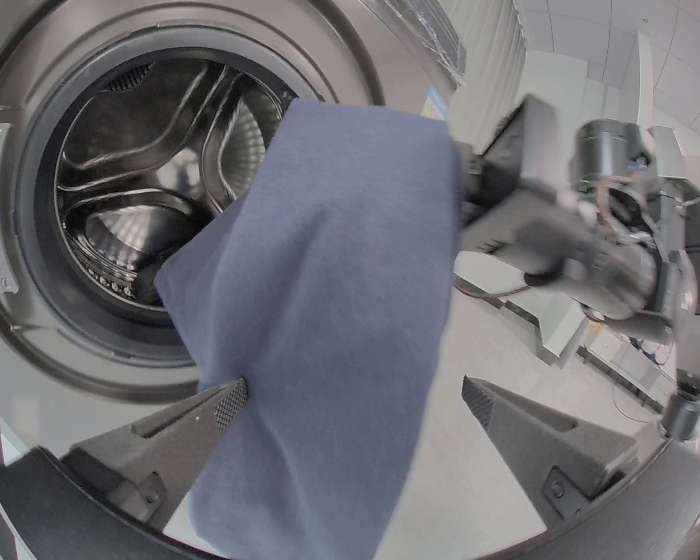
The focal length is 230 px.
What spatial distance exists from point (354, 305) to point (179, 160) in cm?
45.2

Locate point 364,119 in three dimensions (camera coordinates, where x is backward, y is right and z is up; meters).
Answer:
(-0.087, 0.006, 0.070)

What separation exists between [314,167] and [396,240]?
0.04 meters

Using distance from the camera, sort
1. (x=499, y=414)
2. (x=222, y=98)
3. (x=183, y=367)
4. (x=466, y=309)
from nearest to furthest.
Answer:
(x=499, y=414) < (x=183, y=367) < (x=222, y=98) < (x=466, y=309)

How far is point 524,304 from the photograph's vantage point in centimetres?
206.7

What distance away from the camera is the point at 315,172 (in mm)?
84

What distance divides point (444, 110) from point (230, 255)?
38.0 cm

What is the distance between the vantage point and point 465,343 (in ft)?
3.90

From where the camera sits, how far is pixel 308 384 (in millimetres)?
87

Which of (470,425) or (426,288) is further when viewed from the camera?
(470,425)

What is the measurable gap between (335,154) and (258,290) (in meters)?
0.06

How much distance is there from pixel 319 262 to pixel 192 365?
10.03 inches

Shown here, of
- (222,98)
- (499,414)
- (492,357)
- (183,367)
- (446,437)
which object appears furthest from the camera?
(492,357)

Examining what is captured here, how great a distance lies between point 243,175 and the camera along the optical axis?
42.9cm

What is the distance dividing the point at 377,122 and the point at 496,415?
0.13 metres

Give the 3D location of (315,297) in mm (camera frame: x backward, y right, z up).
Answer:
(-83, -12, -6)

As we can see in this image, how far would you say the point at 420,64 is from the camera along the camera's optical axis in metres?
0.21

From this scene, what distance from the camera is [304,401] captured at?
3.47 inches

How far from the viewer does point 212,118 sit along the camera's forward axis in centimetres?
32.1

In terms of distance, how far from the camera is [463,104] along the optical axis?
1.13 m

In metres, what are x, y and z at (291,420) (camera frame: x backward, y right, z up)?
(-0.090, -0.025, -0.062)

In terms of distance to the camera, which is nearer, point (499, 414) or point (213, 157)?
point (499, 414)

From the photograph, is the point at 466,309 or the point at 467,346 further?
the point at 466,309
